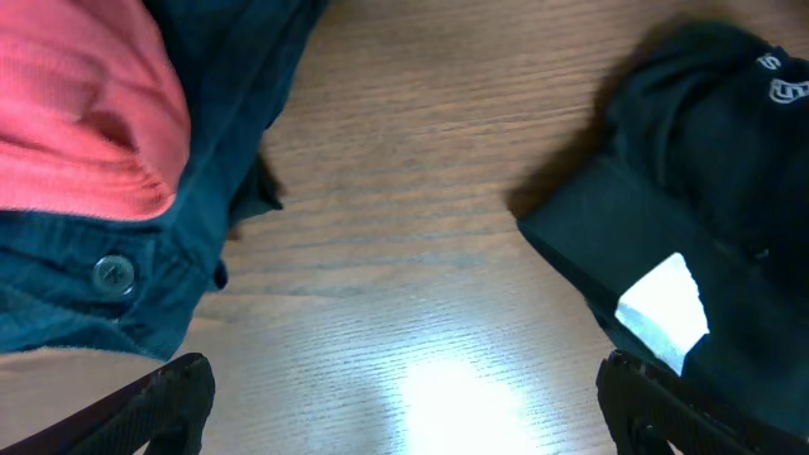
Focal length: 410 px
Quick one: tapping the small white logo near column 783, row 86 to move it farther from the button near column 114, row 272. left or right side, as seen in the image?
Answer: Left
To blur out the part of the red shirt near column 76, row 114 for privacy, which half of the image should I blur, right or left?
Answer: Left
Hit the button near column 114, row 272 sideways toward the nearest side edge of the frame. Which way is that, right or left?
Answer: Left
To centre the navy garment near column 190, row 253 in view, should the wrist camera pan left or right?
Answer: Left
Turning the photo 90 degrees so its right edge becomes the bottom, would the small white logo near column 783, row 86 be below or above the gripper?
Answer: Below
